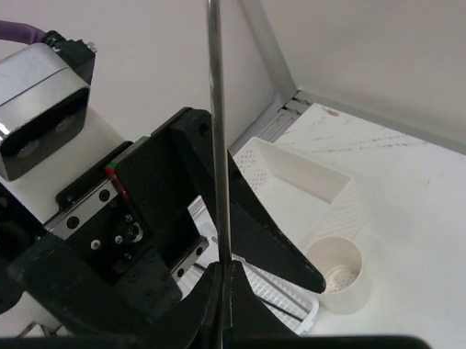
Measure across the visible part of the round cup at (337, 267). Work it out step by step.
Actual size: about 9.9 cm
Endpoints: (327, 237), (352, 312)
Size in pixels = sqrt((352 - 327)^2 + (312 - 237)^2) = 79 px
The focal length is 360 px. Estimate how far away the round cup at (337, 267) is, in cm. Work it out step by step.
Distance from the camera = focal length * actual size / size in pixels = 360 * 9.9 / 79 = 45.1 cm
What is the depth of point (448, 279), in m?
0.44
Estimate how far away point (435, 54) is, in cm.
46.2
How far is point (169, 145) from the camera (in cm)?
19.5
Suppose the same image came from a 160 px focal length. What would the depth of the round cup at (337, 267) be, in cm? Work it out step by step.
Distance from the camera = focal length * actual size / size in pixels = 160 * 9.9 / 79 = 20.1 cm
